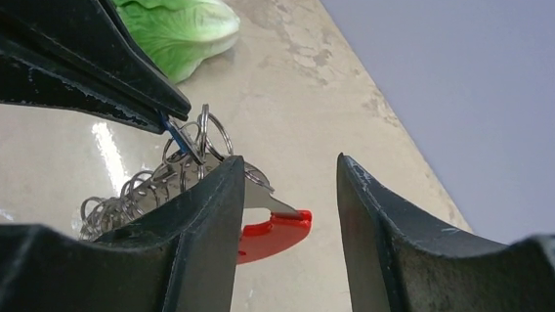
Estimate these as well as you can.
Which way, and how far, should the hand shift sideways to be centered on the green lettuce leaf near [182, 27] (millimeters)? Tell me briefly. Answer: 149 millimeters to the left to line up with the green lettuce leaf near [182, 27].
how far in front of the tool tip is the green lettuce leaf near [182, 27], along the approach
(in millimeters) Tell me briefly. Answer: The green lettuce leaf near [182, 27]: 341 millimeters.
